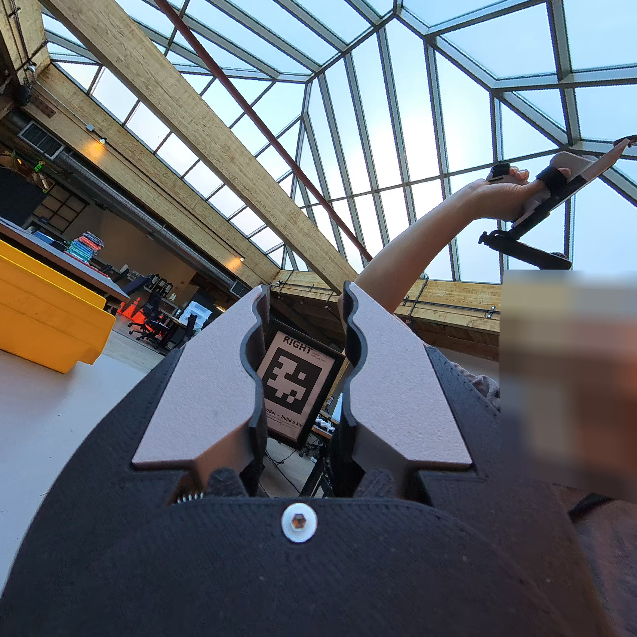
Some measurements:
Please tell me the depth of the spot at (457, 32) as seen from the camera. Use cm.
about 389.8 centimetres
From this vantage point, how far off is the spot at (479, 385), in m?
about 0.455 metres
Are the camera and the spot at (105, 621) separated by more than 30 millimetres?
yes
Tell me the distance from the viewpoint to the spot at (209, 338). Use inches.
about 3.8 inches
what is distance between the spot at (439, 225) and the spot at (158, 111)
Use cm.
about 458.5 centimetres
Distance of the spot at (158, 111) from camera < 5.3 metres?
yes
